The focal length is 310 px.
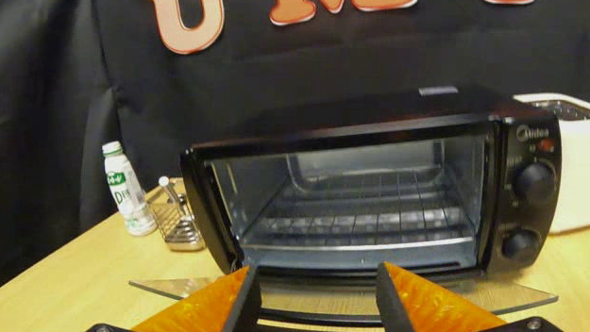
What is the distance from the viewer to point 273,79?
0.715m

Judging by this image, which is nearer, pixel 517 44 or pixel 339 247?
pixel 339 247

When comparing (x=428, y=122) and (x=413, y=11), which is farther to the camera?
(x=413, y=11)

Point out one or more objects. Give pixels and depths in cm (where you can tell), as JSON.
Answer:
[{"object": "white toaster", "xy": [583, 165]}, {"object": "black toaster oven", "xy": [379, 188], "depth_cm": 40.8}, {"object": "small bottle", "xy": [124, 188], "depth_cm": 45.2}, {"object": "wire holder", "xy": [177, 221]}, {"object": "wooden table", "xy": [78, 290], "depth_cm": 33.8}]

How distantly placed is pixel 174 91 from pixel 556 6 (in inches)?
41.14

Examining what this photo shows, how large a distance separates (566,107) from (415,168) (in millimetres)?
247

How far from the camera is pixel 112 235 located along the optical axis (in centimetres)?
49.8

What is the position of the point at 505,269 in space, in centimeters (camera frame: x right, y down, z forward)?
(18.6, 11.2, 21.7)

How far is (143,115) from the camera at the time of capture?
90.4cm

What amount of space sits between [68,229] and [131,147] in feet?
1.325

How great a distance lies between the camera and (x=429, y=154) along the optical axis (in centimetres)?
41.5

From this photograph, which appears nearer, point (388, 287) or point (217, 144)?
point (388, 287)

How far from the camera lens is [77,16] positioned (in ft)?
2.484

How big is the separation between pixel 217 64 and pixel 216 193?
59.2 cm

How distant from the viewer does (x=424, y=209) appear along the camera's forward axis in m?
0.334

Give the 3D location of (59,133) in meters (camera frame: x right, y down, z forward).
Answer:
(-0.754, -0.098, 0.768)

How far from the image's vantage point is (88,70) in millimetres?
834

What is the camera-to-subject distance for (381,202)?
1.232 ft
